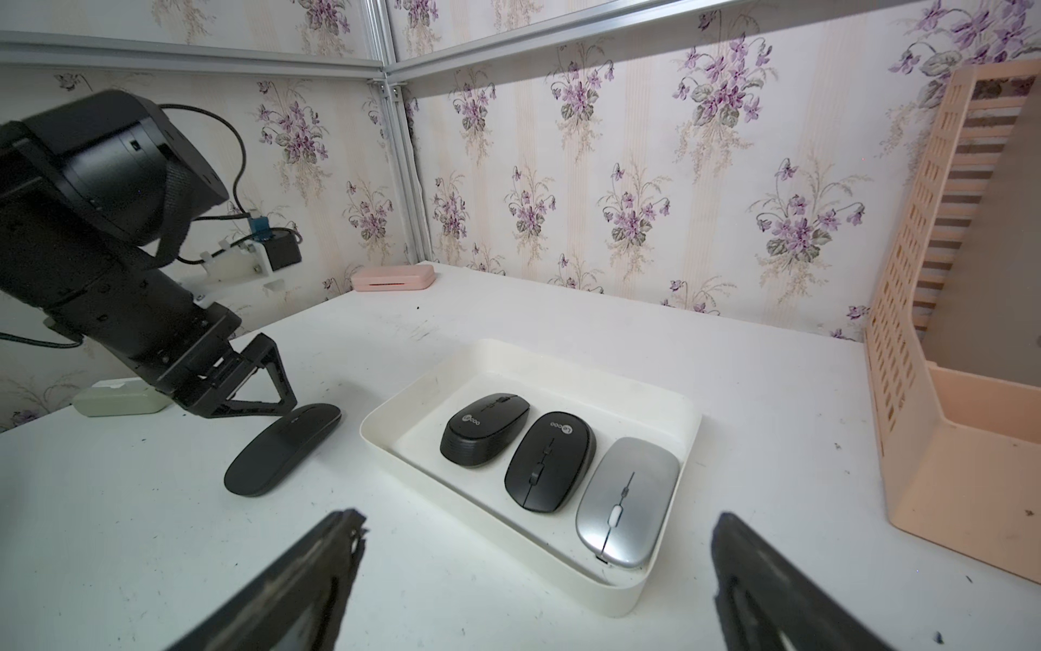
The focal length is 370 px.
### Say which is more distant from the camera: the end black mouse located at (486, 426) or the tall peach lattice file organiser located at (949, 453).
The end black mouse.

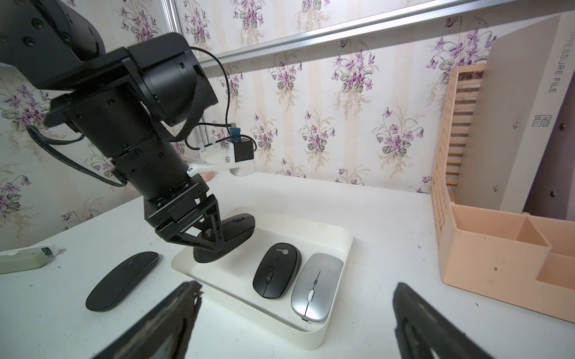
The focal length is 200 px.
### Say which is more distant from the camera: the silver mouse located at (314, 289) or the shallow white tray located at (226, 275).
The shallow white tray.

